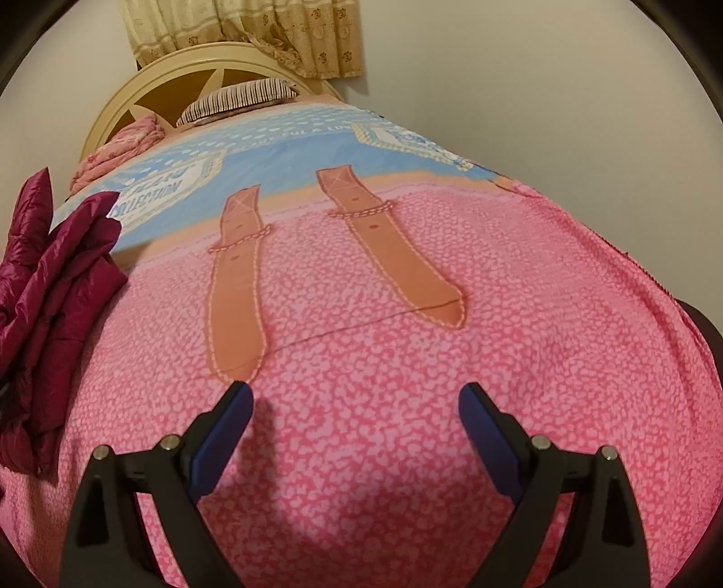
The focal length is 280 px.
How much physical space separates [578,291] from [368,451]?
0.742 feet

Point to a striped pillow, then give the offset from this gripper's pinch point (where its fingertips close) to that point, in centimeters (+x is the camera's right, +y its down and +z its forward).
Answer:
(239, 99), offset (-56.1, -106.5, 86.1)

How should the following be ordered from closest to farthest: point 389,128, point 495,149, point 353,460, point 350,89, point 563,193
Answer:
point 353,460 < point 389,128 < point 563,193 < point 495,149 < point 350,89

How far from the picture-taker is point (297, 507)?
0.100 metres

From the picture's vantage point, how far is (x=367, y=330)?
0.165m

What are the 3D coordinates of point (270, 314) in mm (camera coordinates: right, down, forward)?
(-54, 4, 178)

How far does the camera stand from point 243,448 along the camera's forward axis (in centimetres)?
11.8

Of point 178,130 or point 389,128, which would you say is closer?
point 389,128

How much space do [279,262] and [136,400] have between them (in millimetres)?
151

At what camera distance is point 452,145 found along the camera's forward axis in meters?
1.362

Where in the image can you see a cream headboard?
(180, 73)

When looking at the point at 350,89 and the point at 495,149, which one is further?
the point at 350,89

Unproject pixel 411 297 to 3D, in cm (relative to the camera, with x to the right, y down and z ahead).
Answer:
(3.9, -0.7, 18.1)

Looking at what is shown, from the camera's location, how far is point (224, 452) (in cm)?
7.6

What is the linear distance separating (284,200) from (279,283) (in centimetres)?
14.8

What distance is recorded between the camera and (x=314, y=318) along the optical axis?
0.174 meters

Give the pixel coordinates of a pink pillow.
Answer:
(121,144)

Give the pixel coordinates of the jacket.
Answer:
(49, 289)

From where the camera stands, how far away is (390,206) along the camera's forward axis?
0.269m

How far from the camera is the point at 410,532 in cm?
9.1

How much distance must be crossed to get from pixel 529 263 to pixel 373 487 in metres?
0.223
